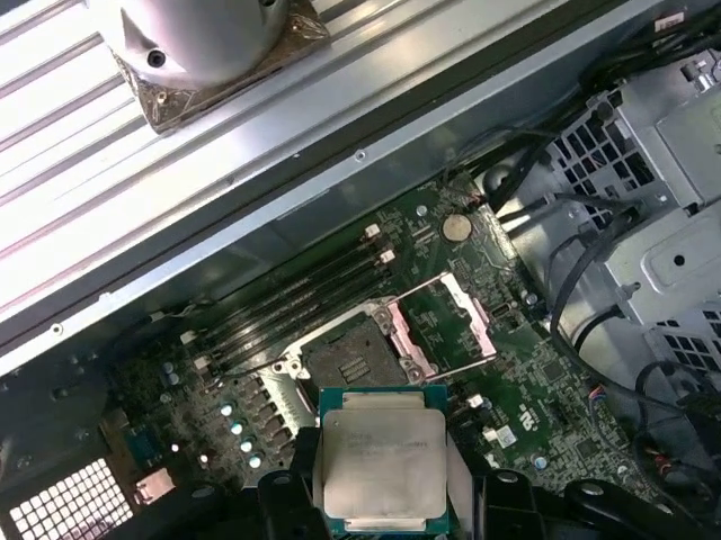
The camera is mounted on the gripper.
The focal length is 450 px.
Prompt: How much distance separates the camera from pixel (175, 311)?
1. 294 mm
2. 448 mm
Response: 1.

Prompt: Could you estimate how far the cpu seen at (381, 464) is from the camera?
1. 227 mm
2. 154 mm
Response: 2.

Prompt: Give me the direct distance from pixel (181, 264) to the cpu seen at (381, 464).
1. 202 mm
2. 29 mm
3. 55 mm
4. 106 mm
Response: 4.

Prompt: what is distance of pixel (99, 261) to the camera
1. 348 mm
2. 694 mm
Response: 1.

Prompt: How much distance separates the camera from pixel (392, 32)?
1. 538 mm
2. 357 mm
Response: 2.

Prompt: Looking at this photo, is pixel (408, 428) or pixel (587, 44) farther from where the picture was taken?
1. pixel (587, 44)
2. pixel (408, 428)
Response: 1.

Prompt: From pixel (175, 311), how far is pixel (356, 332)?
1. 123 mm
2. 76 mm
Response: 1.

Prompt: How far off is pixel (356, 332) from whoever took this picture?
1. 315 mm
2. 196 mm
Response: 1.

